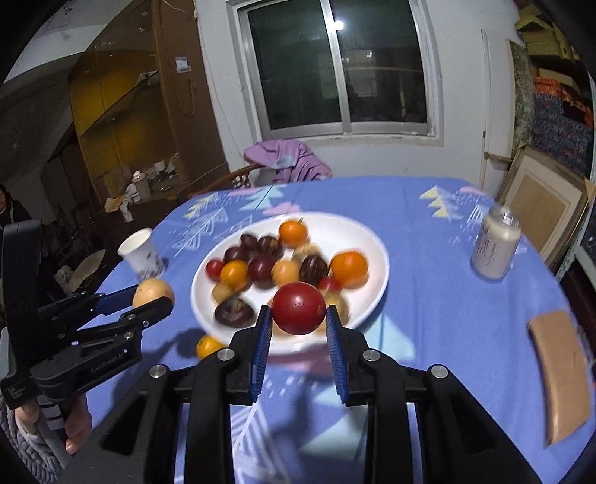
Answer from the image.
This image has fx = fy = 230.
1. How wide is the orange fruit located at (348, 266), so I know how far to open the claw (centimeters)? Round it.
roughly 4 cm
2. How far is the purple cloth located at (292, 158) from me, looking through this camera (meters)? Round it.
roughly 1.03 m
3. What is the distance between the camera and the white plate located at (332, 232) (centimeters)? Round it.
roughly 36 cm
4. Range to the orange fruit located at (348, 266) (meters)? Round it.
roughly 0.25 m
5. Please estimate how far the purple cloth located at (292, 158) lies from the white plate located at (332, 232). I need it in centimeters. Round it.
roughly 80 cm
